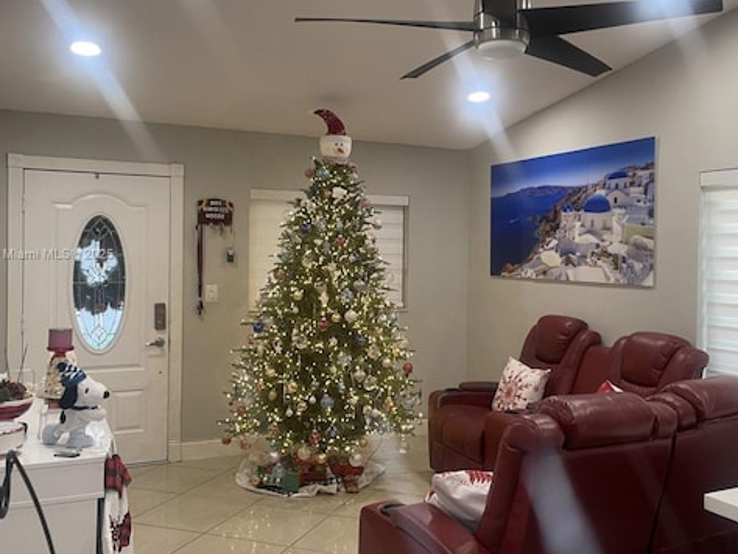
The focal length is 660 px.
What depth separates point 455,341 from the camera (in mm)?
5945

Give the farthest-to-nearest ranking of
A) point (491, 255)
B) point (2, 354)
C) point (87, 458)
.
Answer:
point (491, 255) → point (2, 354) → point (87, 458)

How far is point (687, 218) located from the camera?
377cm

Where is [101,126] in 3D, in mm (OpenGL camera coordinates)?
(-1869, 1060, -4751)

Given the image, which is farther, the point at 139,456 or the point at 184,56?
the point at 139,456

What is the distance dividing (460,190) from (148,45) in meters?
3.11

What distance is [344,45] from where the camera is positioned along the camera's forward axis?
3.69m

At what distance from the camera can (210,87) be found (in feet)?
13.8

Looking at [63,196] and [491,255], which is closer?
[63,196]

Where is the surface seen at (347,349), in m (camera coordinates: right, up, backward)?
(-0.13, -0.47, -4.32)

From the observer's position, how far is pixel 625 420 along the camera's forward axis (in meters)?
2.08

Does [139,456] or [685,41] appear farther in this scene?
[139,456]

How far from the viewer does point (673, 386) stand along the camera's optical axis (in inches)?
92.4

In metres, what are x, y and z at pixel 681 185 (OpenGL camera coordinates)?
(1.86, 0.54, -3.81)

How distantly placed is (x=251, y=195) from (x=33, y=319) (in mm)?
1719

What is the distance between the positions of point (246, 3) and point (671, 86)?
8.27 ft

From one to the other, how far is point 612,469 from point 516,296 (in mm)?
3259

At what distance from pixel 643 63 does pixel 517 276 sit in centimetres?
187

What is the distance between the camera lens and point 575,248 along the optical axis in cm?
461

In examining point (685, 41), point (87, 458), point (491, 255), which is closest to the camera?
point (87, 458)

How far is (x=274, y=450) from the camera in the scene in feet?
14.2

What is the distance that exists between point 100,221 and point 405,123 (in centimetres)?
234

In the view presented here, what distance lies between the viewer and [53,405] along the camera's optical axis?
7.96 feet
